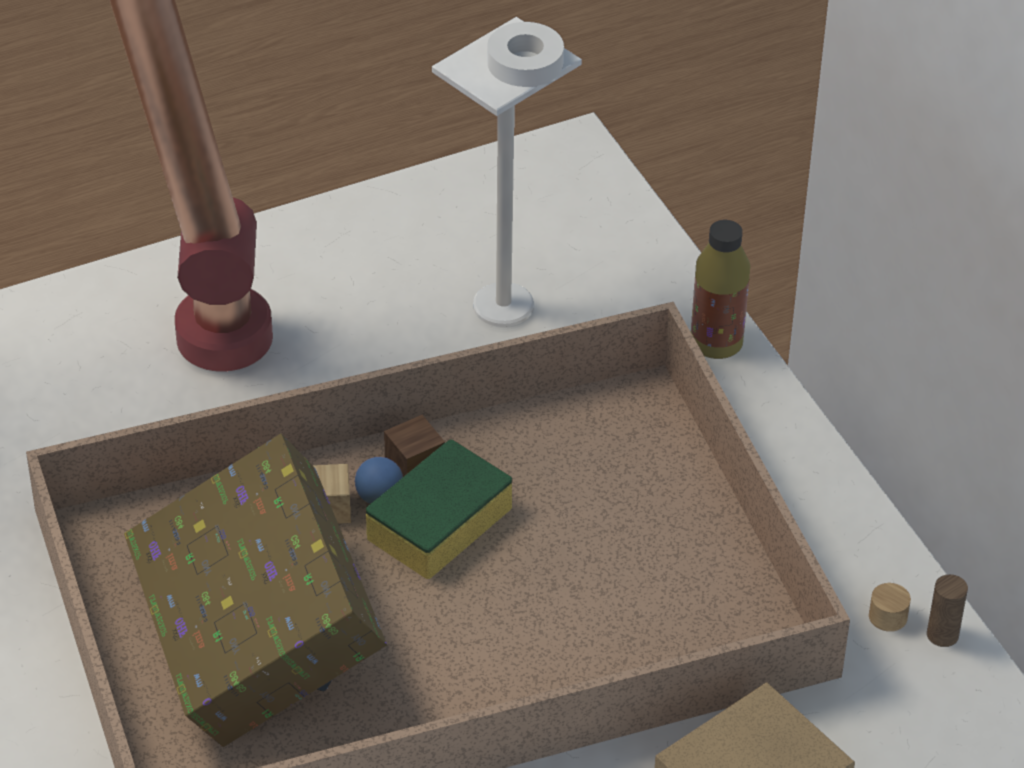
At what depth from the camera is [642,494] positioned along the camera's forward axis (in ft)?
8.476

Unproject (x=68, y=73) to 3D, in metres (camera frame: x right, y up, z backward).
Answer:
(-0.680, 0.476, -4.460)

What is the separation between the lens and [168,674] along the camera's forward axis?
2.433 meters

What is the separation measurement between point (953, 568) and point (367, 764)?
40.98 inches

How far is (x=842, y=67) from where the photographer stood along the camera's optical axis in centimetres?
303.9

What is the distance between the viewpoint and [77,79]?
14.601 ft

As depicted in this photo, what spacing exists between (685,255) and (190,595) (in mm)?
666

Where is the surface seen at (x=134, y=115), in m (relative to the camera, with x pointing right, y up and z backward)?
(-0.570, 0.405, -4.392)

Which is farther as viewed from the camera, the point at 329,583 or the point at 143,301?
the point at 143,301

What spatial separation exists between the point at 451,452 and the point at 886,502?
1.277 ft

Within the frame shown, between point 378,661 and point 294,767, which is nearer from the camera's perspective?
point 294,767

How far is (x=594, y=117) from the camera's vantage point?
295.5 centimetres

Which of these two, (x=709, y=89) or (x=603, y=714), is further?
(x=709, y=89)

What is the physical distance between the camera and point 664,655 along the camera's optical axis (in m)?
2.453

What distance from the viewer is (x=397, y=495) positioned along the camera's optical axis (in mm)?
2524

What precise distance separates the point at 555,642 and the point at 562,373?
11.92 inches

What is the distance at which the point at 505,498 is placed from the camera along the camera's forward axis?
2.547 meters

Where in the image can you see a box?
[253,591]
